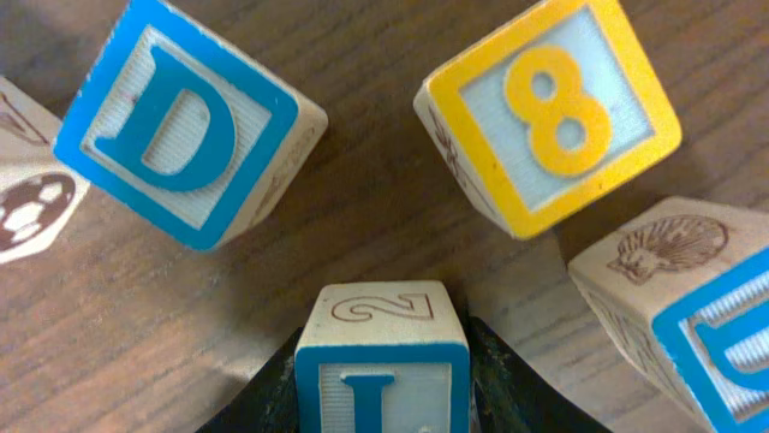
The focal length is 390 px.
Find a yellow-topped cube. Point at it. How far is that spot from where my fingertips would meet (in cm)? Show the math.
Where the fingertips would meet: pixel (379, 358), depth: about 9.5 cm
Yellow-topped cube: pixel (546, 113), depth: about 5.8 cm
Forward = object depth - fingertip depth = 5.8 - 9.5 = -3.7 cm
Right of the fingertips: about 2.5 cm
Down from the fingertips: about -5.0 cm
Total distance = sqrt(forward^2 + right^2 + down^2) = sqrt((-3.7)^2 + 2.5^2 + (-5.0)^2) = 6.7 cm
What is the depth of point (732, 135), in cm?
8.9
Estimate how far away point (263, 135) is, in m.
0.060
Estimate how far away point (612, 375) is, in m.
0.100
